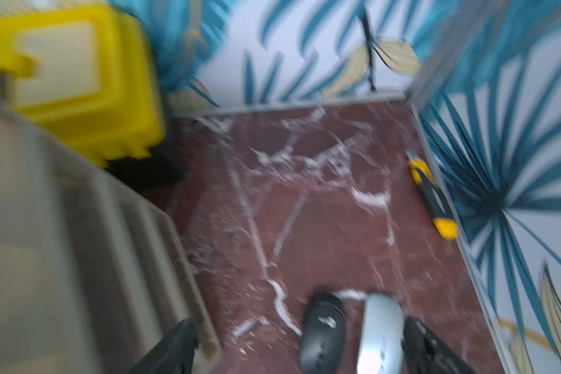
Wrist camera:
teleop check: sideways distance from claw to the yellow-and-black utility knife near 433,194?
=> 8.9 inches right, approximately.
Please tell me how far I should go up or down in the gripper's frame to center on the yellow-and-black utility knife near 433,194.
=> You'd move 3.8 inches down.
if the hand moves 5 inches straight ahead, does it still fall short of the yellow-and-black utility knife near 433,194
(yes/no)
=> yes
